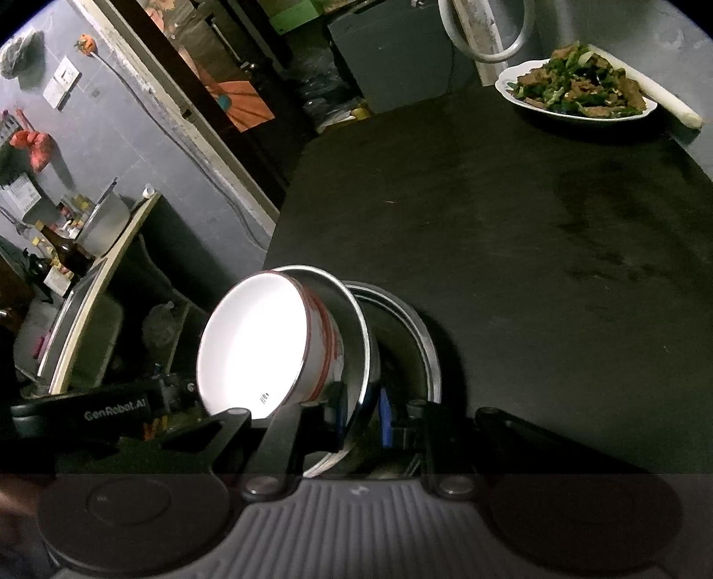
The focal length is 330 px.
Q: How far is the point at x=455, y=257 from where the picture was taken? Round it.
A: Estimated at 10 inches.
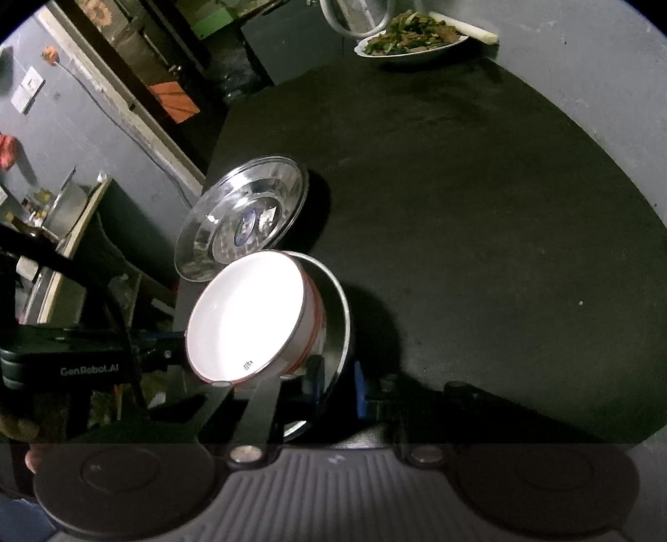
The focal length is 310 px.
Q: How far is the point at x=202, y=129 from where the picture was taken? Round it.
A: Estimated at 58 inches.
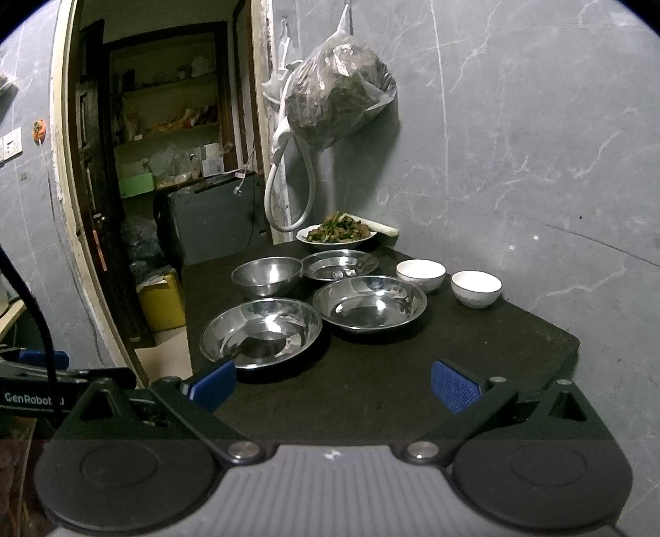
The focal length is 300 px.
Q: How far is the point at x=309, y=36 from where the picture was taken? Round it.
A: Estimated at 28 inches.
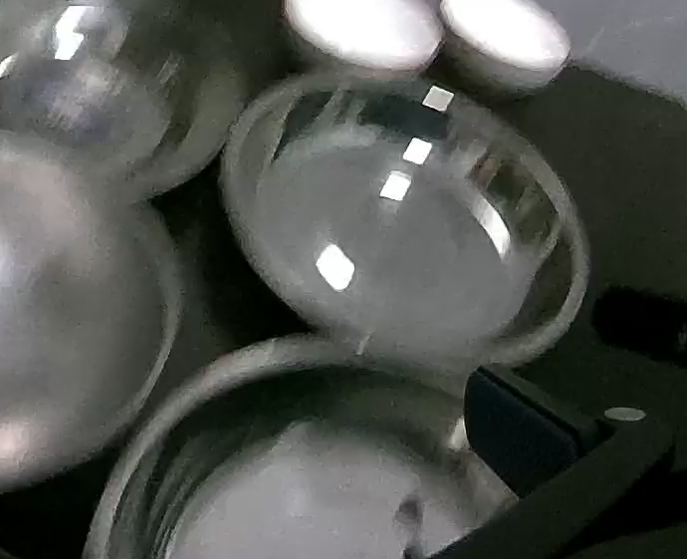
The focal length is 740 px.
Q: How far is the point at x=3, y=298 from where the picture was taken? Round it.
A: Estimated at 9 inches.
